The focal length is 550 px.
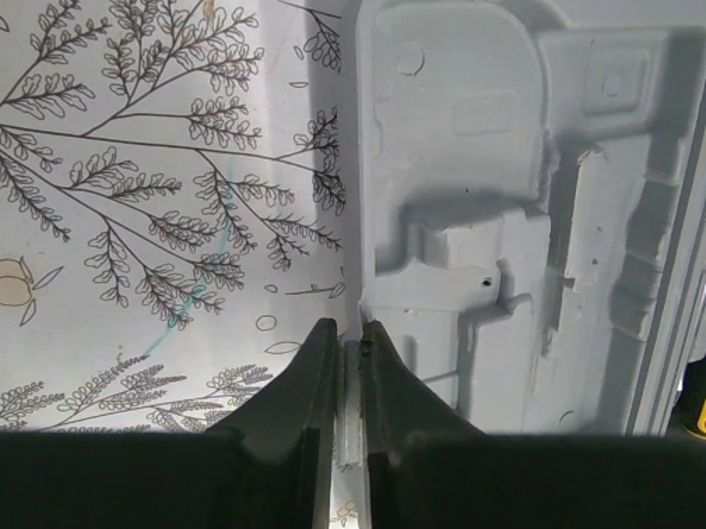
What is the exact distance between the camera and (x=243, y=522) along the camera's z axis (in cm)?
3.7

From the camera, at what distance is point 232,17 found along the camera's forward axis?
5.21 inches

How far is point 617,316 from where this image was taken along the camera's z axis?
8.16 inches

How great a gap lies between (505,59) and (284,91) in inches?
2.49

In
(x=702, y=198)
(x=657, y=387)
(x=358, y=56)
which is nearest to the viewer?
(x=358, y=56)

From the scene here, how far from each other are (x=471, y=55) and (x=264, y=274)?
8.6 centimetres

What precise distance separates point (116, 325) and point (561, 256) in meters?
0.14

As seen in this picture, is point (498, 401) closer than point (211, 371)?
No

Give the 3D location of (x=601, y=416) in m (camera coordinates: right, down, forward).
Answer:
(0.106, 0.065, 0.229)

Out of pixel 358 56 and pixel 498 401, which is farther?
pixel 498 401

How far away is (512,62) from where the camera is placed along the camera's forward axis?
15.3 cm

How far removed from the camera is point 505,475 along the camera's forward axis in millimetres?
32

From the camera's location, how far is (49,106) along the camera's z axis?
0.13 m

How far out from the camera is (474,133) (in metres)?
0.16

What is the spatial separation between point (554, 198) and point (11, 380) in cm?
16.8

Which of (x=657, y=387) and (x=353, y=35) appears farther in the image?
(x=657, y=387)

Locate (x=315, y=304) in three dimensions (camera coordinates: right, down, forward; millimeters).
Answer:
(-12, 13, 173)

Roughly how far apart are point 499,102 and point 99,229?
0.381 ft

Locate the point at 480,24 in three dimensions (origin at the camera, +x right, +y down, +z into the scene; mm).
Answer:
(34, -65, 145)

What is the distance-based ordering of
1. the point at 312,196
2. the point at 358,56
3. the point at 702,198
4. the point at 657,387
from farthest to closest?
the point at 657,387 > the point at 702,198 > the point at 312,196 > the point at 358,56

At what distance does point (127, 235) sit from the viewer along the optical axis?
0.474 feet

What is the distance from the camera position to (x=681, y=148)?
17.2 cm

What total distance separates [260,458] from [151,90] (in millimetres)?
116
